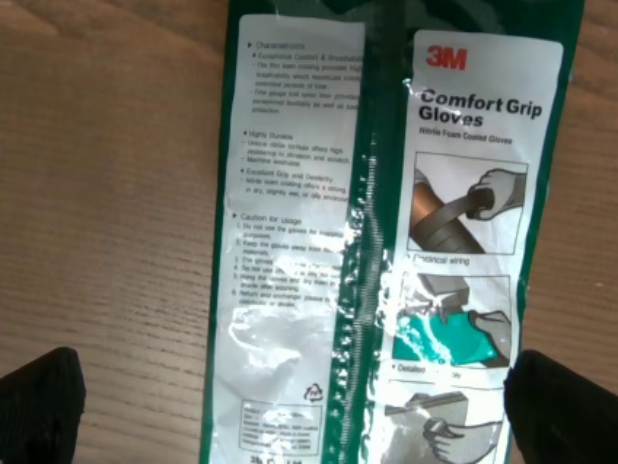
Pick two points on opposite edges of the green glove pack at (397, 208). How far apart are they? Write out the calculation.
Real span ≈ 13.3 cm
Endpoints: (219, 197), (539, 217)
Span in pixels = √((539 - 219)² + (217 - 197)²) = 321 px
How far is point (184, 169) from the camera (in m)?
0.202
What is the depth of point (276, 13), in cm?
18.5
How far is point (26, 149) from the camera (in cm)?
20.2
